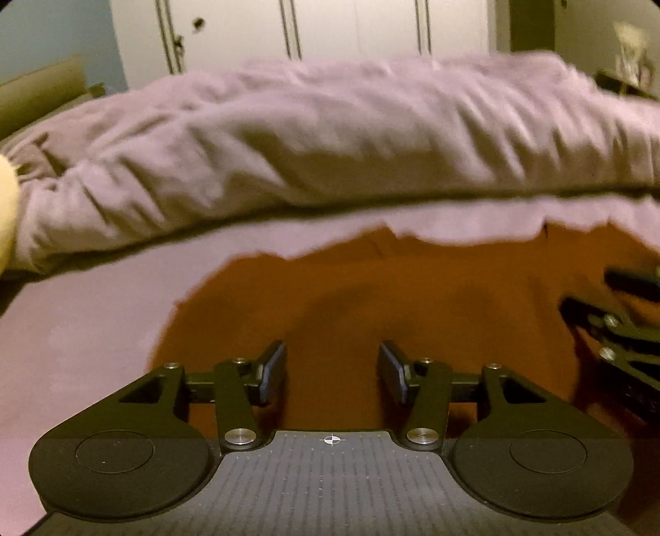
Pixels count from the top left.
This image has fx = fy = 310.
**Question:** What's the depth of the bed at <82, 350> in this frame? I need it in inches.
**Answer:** 8.3

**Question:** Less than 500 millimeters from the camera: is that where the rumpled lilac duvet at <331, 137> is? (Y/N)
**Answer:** Y.

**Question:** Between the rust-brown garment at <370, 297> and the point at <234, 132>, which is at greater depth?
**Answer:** point at <234, 132>

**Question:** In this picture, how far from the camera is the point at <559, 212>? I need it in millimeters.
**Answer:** 280

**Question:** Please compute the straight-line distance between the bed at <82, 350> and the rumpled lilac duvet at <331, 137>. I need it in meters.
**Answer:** 0.316

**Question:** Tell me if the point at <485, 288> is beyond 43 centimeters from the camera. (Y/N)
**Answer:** N.

